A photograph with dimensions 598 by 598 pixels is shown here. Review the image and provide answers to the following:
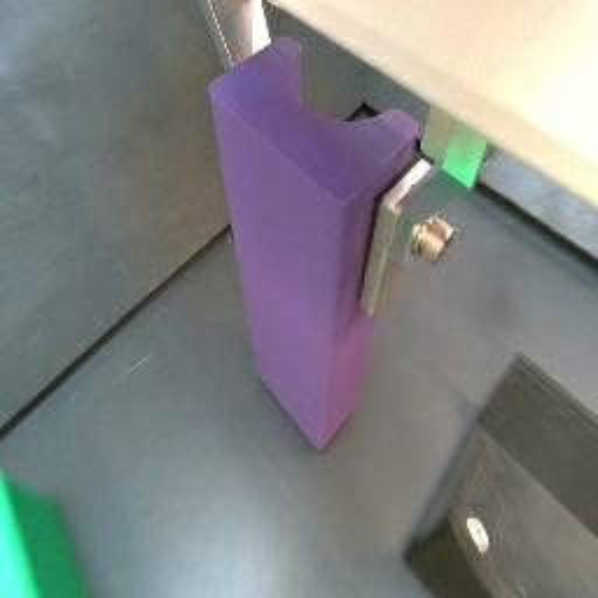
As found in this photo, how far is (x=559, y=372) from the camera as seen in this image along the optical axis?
0.801 ft

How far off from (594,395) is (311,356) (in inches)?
7.91

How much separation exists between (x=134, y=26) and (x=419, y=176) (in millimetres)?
232

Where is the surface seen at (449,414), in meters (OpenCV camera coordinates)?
(0.101, 0.054, 0.233)

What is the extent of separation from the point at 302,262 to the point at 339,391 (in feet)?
0.262

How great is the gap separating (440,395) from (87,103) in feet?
0.898

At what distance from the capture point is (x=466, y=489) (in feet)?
0.677

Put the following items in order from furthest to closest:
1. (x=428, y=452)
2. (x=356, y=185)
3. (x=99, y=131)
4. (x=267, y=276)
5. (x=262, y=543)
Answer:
(x=99, y=131)
(x=428, y=452)
(x=262, y=543)
(x=267, y=276)
(x=356, y=185)

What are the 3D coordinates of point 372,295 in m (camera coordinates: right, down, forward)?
(0.030, -0.002, 0.137)

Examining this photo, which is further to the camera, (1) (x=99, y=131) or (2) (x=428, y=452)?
(1) (x=99, y=131)

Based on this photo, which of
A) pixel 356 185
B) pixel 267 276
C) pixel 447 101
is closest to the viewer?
pixel 447 101

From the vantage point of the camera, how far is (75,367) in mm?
250

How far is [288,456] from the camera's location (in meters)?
0.223

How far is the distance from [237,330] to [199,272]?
0.052 meters

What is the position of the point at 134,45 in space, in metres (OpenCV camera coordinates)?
(-0.110, -0.134, 0.253)

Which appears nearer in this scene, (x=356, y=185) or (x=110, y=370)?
(x=356, y=185)

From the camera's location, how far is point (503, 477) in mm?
209

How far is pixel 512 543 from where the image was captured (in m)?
0.194

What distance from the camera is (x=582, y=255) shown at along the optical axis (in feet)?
0.920

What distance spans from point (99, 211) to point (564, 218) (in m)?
0.344

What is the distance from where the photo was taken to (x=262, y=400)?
23.9cm

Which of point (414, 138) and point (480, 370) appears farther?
point (480, 370)

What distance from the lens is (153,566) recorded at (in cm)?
19.8
